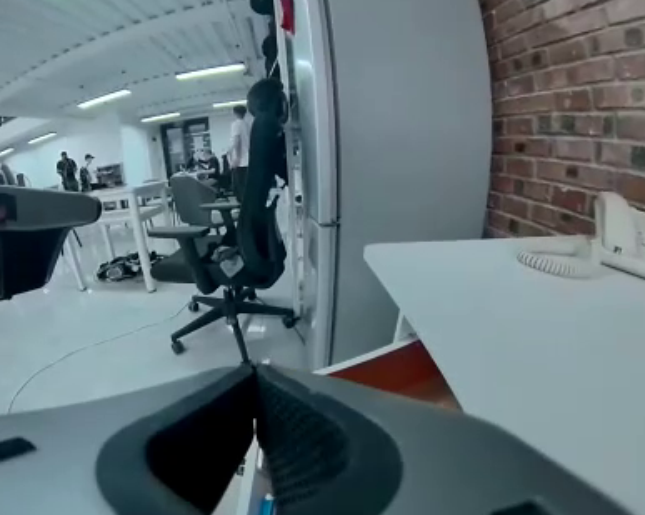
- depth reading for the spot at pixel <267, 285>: 104.8 cm
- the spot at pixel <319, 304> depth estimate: 76.5 cm
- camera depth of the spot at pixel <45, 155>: 271.0 cm
